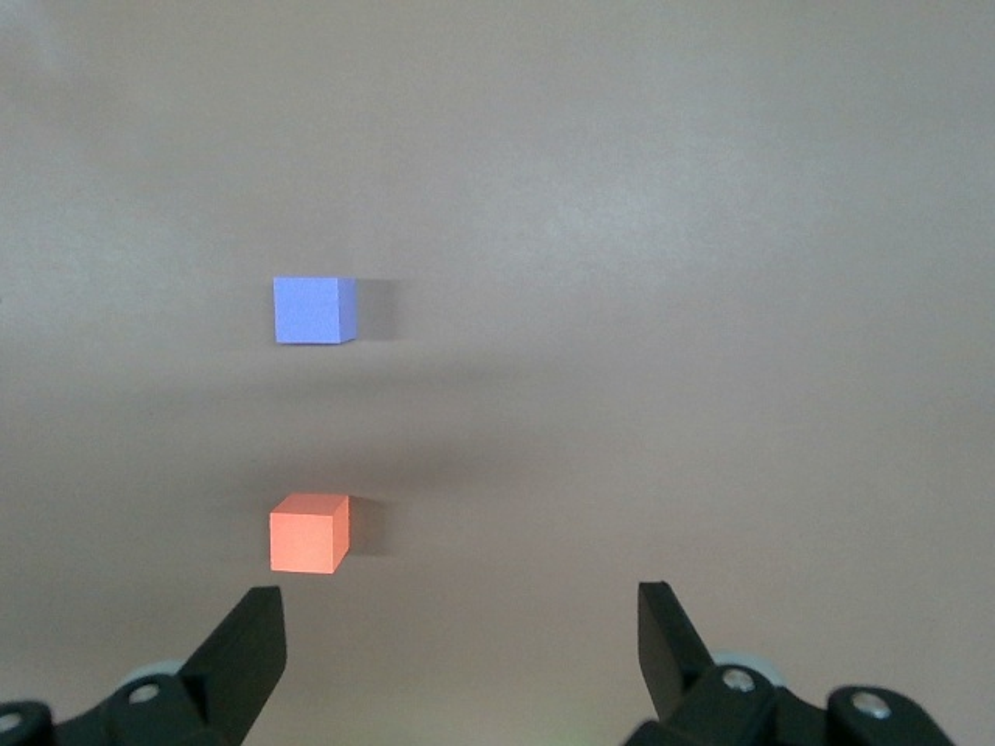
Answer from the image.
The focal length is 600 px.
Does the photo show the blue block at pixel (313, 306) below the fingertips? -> no
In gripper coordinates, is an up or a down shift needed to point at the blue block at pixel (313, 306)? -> up
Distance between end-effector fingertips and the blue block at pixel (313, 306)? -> about 434 millimeters
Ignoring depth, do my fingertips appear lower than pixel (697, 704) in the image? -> no
